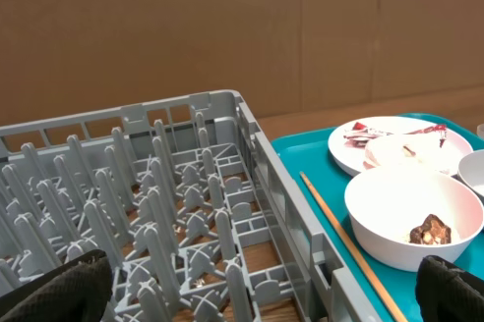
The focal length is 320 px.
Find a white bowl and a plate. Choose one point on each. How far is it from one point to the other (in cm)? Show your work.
White bowl: pixel (394, 193), depth ≈ 34.0 cm
Plate: pixel (348, 154), depth ≈ 45.6 cm
Offset across the image ≈ 4.6 cm
Depth offset = 45.6 - 34.0 = 11.6 cm
Distance = √(offset across the image² + depth offset²) = √(4.6² + 11.6²) = 12.5 cm
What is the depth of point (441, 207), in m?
0.320
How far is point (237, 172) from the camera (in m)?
0.447
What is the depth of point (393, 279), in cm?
27.9
